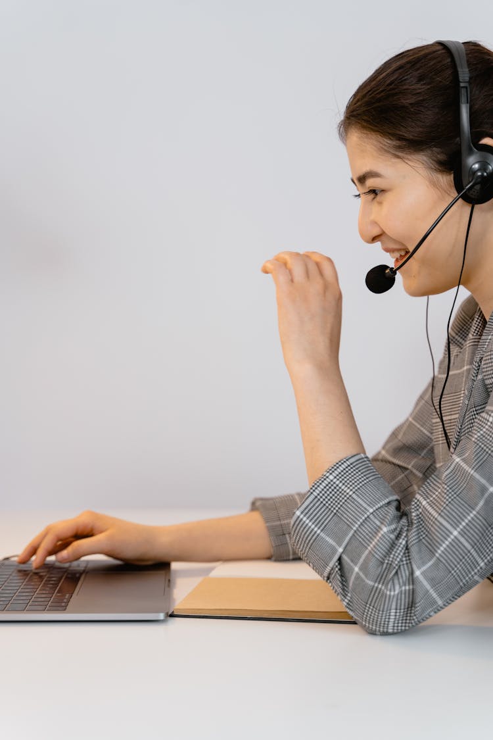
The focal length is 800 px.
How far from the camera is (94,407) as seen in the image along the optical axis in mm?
1807

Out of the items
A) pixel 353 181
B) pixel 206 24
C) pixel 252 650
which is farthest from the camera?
pixel 206 24

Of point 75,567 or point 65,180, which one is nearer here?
point 75,567

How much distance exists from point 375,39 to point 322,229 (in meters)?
0.43

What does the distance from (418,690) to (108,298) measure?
1274mm

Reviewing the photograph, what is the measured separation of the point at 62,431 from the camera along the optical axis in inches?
71.5

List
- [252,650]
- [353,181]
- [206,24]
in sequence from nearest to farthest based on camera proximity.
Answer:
[252,650], [353,181], [206,24]

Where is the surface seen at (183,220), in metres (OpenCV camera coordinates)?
(-0.14, -0.33, 1.78)

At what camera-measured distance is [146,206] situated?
177 centimetres

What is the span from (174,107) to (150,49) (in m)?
0.14

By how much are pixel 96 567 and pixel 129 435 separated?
0.73 m

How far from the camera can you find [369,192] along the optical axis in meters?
1.01

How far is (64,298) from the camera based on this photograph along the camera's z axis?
1777mm

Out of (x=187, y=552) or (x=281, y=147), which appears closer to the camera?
(x=187, y=552)

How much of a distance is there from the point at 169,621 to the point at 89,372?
1015 millimetres

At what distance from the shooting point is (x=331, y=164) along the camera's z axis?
178cm

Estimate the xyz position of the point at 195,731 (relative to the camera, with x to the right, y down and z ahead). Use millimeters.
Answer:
(-37, 265, 586)

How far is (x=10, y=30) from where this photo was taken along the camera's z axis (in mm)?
1731

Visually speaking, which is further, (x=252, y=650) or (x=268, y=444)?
(x=268, y=444)

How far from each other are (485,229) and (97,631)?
0.64m

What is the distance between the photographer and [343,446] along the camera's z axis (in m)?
0.87

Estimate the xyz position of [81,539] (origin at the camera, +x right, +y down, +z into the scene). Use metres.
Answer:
(-0.23, 0.24, 1.11)

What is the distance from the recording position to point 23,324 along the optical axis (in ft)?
5.84
